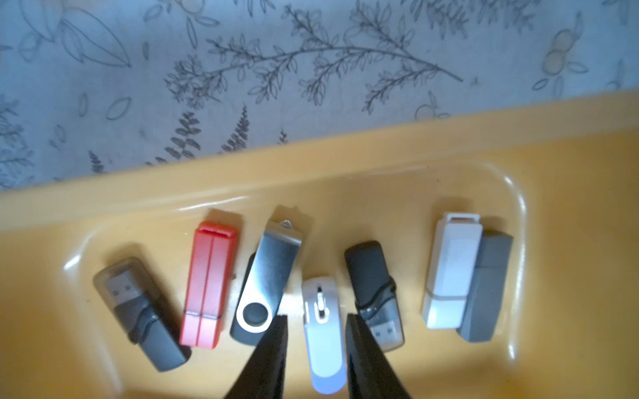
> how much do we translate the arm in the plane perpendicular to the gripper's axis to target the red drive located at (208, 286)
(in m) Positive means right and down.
[-0.048, -0.011]
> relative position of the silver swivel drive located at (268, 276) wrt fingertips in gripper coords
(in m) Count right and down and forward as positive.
[-0.021, -0.016, 0.010]
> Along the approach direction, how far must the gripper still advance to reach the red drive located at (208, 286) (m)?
0.010
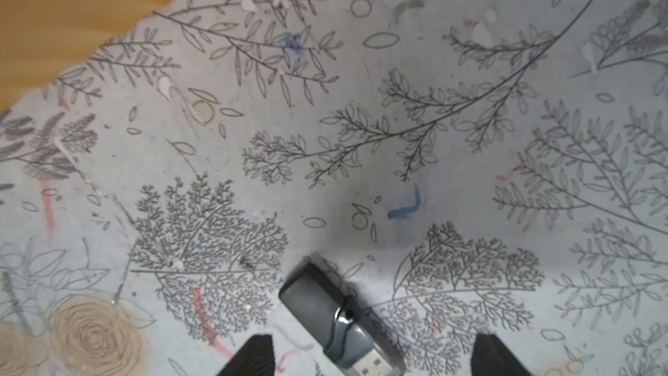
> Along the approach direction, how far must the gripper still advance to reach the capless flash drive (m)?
0.019
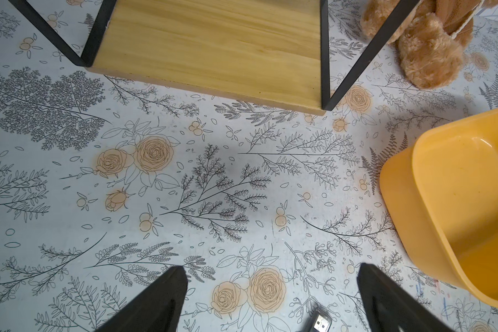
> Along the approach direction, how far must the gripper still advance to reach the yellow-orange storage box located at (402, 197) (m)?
0.103
